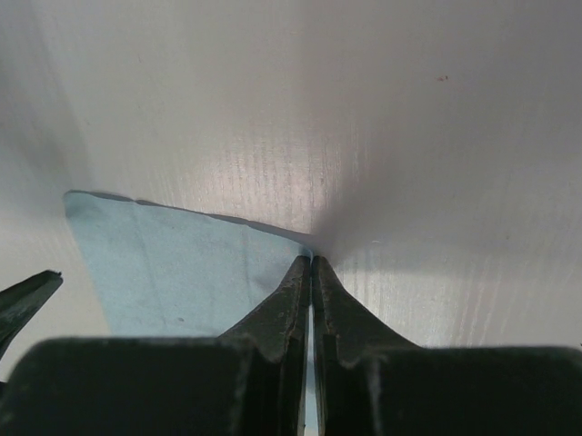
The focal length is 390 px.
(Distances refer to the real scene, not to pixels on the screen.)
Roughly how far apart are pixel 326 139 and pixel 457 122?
3.9cm

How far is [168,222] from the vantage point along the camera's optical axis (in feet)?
0.532

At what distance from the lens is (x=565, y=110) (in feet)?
0.317

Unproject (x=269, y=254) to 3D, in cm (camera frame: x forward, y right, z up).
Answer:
(15.4, -0.8, -1.4)

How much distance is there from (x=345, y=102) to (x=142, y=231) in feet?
0.344

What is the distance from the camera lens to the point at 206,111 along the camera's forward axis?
130 millimetres

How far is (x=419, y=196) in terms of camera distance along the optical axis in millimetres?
122

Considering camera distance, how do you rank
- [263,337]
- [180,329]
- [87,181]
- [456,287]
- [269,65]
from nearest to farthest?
[263,337] → [269,65] → [456,287] → [87,181] → [180,329]

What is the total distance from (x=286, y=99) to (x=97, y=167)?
0.086 m

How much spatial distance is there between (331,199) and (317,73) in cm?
4.1

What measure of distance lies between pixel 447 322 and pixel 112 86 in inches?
5.81

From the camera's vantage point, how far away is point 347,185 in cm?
12.8

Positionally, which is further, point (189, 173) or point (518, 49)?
point (189, 173)

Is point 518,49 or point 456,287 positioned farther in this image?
point 456,287

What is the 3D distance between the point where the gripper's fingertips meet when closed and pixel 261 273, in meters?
0.024

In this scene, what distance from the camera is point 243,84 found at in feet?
0.397

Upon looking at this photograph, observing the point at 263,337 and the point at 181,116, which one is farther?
the point at 181,116

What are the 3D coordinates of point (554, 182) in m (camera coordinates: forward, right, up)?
(0.106, 0.075, 0.010)

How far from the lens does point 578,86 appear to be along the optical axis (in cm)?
9.3

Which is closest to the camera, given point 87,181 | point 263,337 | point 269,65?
point 263,337

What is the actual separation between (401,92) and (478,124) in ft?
0.076

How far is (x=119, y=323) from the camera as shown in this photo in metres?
0.213

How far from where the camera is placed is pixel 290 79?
0.379ft

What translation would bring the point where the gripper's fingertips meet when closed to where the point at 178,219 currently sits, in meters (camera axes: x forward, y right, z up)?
(0.010, -0.052, 0.017)

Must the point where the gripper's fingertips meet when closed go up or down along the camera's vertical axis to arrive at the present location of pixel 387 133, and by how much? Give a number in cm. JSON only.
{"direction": "up", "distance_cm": 4.2}

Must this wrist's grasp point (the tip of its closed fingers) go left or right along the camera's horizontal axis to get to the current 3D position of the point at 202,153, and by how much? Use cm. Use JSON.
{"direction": "left", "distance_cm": 3.8}

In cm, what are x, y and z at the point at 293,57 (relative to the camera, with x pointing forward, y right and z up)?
(11.2, 0.1, 4.6)
